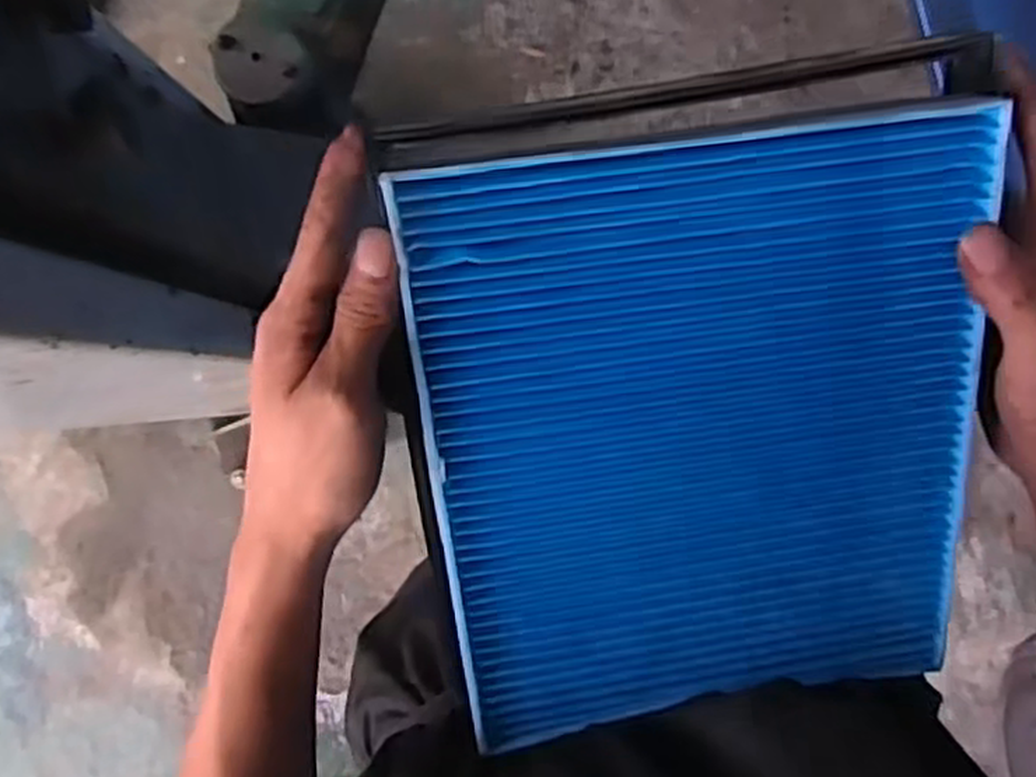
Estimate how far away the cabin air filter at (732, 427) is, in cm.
36.9
